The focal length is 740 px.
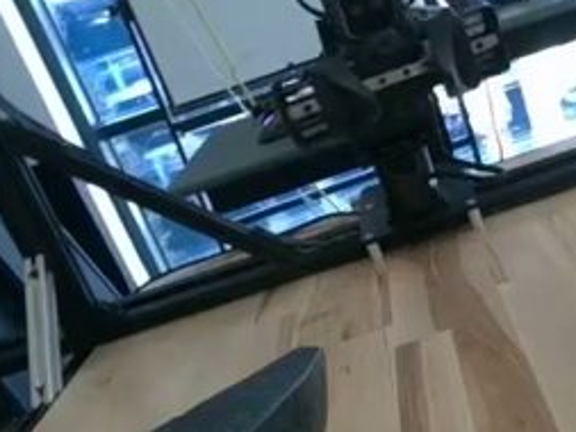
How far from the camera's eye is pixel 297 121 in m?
0.590

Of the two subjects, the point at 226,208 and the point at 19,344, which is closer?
the point at 19,344

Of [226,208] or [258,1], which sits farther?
[258,1]

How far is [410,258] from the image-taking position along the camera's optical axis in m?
0.709

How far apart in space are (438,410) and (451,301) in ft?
0.506

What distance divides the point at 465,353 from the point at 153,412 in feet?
0.844

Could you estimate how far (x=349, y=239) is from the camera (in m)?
0.769

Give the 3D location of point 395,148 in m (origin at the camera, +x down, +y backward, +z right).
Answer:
(-0.066, -0.727, 0.107)

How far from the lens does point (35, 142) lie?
2.516 feet

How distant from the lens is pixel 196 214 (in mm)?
804

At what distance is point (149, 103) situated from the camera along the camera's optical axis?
386.1cm

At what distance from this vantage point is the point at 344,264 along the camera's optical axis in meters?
0.769

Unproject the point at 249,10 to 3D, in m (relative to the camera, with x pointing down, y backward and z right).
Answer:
(-0.925, -3.496, -0.148)

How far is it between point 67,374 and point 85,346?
43 millimetres

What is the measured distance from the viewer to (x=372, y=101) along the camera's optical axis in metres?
0.528

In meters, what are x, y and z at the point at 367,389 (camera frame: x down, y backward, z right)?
(0.119, -0.503, 0.056)

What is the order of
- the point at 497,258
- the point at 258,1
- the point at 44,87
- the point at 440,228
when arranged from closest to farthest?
the point at 497,258 → the point at 440,228 → the point at 258,1 → the point at 44,87

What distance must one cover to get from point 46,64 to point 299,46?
1.267 m

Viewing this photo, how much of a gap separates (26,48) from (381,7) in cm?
354.7

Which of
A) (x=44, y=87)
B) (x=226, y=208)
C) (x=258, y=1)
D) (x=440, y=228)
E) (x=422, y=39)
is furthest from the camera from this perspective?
(x=44, y=87)

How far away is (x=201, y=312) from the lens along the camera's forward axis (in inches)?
31.28
